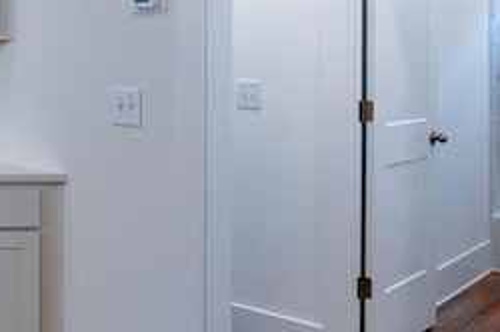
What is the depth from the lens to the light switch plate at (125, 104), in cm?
234.6
